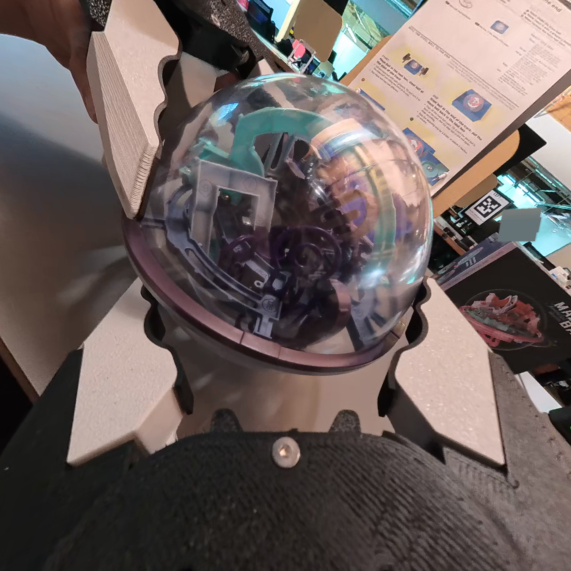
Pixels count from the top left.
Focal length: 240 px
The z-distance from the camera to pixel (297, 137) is 10 centimeters.
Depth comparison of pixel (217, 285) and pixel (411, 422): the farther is pixel (217, 285).
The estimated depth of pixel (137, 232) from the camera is 9 centimeters.
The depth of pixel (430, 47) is 46 centimeters.
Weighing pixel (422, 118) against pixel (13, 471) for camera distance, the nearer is pixel (13, 471).
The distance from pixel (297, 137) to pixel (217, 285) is 7 centimeters.
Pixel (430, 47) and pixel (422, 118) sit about 14 centimeters from each other.
